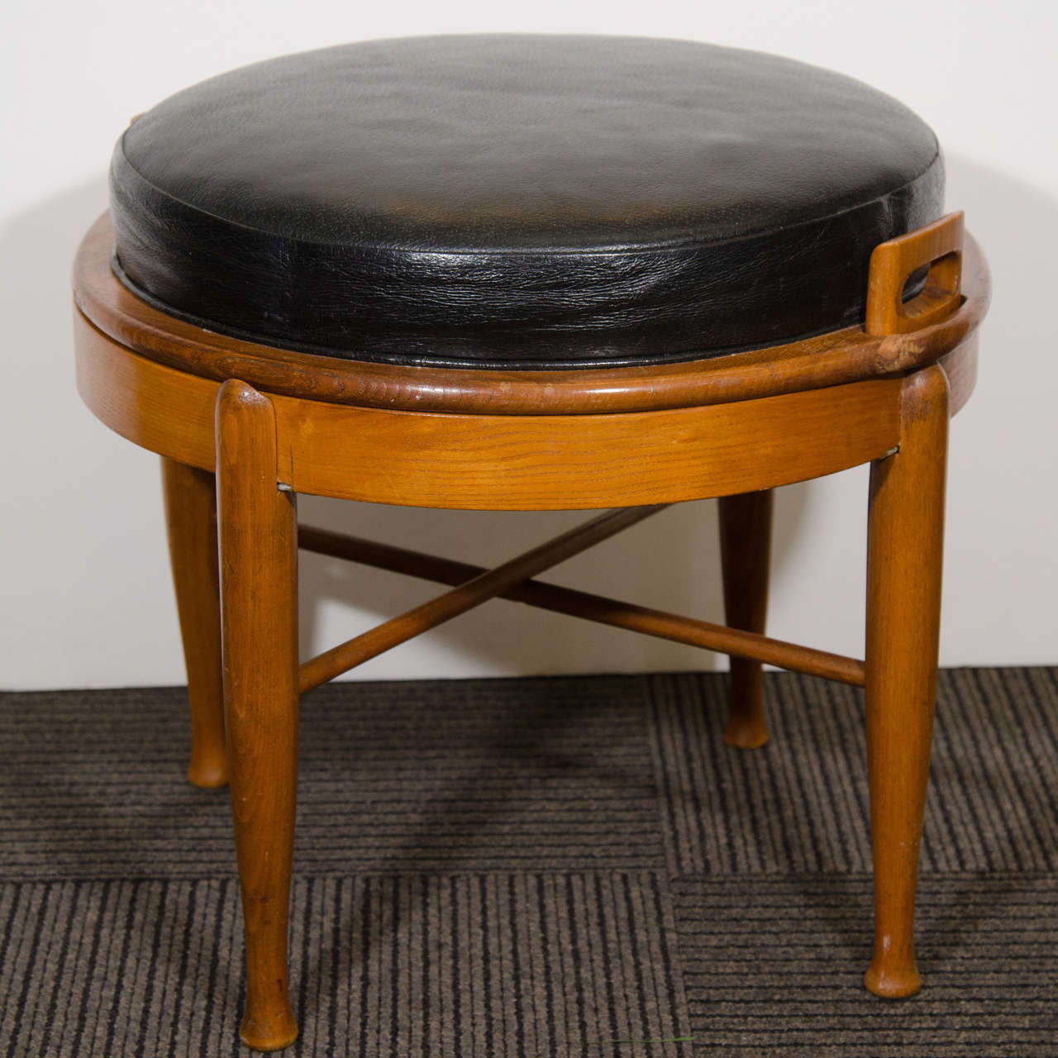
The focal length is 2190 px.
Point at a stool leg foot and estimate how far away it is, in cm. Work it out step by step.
Position in the image: (259, 693)
Opposite edges: (249, 386), (270, 1047)
Apparent size = √((270 − 249)² + (1047 − 386)²) = 661 px
Real size ≈ 36.8 cm
Distance = focal length × real size ÷ apparent size = 2190 × 36.8 ÷ 661 = 121.9 cm
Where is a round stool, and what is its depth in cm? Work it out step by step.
Position in the image: (526, 369)
Opposite edges: (82, 369), (970, 369)
Apparent size = 970 − 82 = 888 px
Real size ≈ 47.2 cm
Distance = focal length × real size ÷ apparent size = 2190 × 47.2 ÷ 888 = 116.4 cm
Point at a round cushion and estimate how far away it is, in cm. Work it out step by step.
Position in the image: (517, 200)
Opposite edges: (117, 207), (943, 188)
Apparent size = √((943 − 117)² + (207 − 188)²) = 826 px
Real size ≈ 43.2 cm
Distance = focal length × real size ÷ apparent size = 2190 × 43.2 ÷ 826 = 114.5 cm
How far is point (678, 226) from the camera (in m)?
1.10
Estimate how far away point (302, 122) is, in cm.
121.4
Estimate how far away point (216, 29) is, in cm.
154.9
